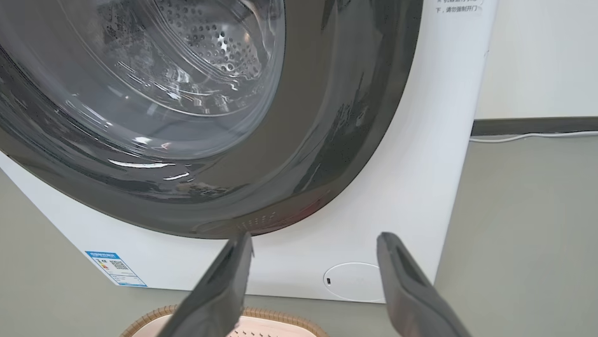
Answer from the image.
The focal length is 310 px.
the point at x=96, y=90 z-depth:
356 millimetres
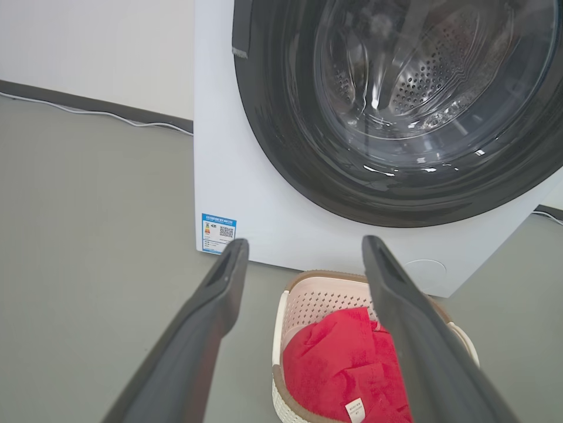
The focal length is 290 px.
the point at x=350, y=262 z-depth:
600 millimetres
